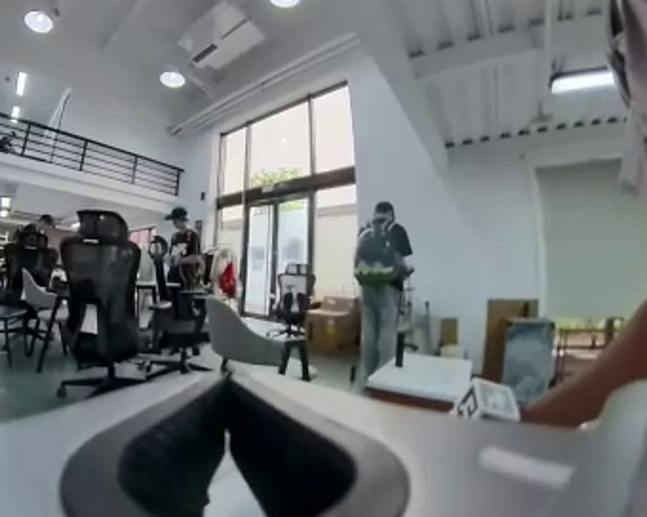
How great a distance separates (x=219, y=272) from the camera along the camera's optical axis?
5312 millimetres

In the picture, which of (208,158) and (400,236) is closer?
(400,236)

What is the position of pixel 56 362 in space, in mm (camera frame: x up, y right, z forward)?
(-952, -2083, 1607)

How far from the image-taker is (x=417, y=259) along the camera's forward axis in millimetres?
4023

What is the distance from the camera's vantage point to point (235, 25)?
3.83 m

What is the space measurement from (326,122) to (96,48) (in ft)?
18.15

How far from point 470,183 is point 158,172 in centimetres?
651.4

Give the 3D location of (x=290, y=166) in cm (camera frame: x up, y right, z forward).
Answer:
(179.3, -58.7, 542.2)

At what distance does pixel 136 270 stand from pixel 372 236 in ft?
6.03

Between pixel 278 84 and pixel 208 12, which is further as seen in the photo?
pixel 278 84

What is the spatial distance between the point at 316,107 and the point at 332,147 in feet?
3.16

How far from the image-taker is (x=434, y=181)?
3.95m

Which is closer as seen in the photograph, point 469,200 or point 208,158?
point 469,200

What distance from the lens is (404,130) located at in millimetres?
4142

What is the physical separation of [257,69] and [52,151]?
470.7cm

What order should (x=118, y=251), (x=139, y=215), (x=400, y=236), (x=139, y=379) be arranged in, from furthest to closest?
(x=139, y=215) → (x=400, y=236) → (x=139, y=379) → (x=118, y=251)

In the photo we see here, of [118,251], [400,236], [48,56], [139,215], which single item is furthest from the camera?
[139,215]

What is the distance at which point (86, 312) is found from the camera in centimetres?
114.7

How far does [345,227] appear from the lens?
487.4 centimetres

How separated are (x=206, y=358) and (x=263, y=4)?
5.77 meters

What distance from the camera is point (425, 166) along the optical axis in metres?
4.01

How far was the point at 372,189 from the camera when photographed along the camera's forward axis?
4.37 meters

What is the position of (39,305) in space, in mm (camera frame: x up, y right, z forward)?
(-418, -2023, 1408)
